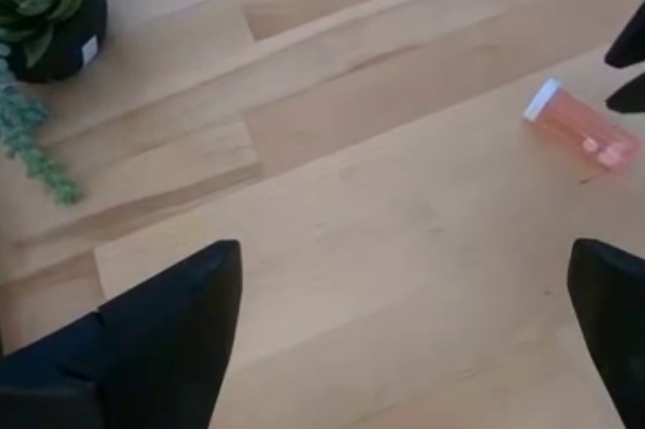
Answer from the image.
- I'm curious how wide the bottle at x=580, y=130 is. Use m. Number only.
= 0.027
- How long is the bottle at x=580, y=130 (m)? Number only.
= 0.066
